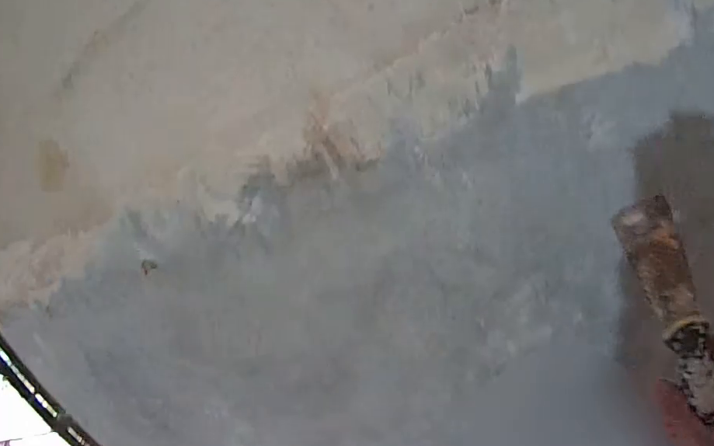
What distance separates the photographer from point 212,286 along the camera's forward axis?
0.316m

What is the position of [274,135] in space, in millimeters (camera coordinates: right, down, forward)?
(-49, -50, 269)

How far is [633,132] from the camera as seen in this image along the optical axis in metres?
0.270

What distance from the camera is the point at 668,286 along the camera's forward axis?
0.248m

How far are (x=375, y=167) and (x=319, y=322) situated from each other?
12.3 cm

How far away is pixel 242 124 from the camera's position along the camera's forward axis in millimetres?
265

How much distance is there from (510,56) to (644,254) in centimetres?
14.5

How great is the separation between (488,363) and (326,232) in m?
0.181

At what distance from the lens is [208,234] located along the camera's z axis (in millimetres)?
298

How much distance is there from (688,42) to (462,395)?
33.4 centimetres

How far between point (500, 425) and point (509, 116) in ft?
1.007

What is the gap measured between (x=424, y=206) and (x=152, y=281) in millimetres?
196

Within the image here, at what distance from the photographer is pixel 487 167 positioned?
282 millimetres

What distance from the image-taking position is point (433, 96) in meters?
0.260

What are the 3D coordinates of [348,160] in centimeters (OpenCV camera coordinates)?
(-0.6, -3.6, 27.8)

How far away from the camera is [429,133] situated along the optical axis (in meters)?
0.271

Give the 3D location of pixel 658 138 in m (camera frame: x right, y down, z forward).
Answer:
(0.198, -0.060, 0.270)

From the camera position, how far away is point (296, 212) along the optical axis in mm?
294
